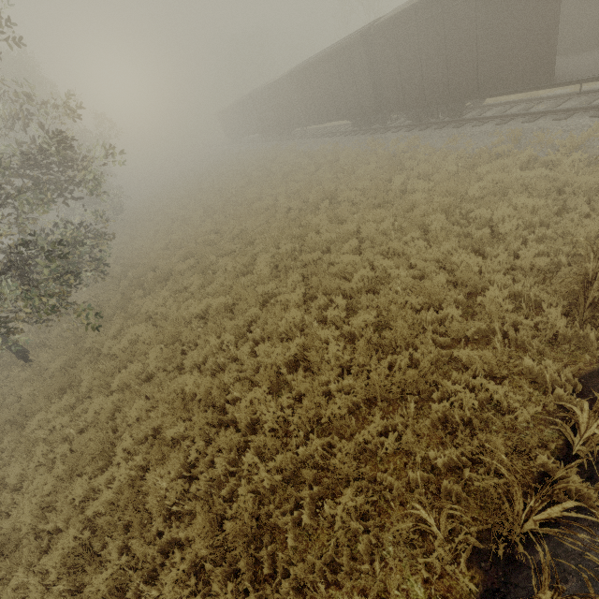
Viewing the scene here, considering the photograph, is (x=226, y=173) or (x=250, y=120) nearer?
(x=226, y=173)

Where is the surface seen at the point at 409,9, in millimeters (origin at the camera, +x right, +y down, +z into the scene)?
(4380, -11538, 11930)

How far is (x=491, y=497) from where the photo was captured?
3.88 metres

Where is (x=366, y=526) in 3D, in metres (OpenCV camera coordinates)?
(0.91, 3.08, 4.07)

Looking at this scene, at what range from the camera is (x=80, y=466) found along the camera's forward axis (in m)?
6.38

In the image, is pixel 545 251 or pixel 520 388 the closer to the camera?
pixel 520 388

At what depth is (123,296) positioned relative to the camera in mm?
14000

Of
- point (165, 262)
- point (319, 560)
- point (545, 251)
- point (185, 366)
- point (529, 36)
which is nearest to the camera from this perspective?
point (319, 560)

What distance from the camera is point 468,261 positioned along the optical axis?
6637mm

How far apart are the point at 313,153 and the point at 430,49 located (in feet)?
36.6

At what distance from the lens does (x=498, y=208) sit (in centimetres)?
757

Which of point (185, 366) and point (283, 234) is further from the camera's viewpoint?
point (283, 234)

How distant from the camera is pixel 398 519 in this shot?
4074 mm

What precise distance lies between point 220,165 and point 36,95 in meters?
28.0

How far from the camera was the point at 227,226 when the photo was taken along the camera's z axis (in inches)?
615

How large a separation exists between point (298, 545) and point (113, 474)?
4192 mm

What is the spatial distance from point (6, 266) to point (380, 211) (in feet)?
39.9

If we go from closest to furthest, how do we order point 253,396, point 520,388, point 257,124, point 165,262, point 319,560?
point 319,560
point 520,388
point 253,396
point 165,262
point 257,124

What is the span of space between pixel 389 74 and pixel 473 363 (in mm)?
15271

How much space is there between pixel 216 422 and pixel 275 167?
2053cm

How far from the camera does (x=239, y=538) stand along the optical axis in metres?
4.39

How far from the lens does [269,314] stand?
809 centimetres
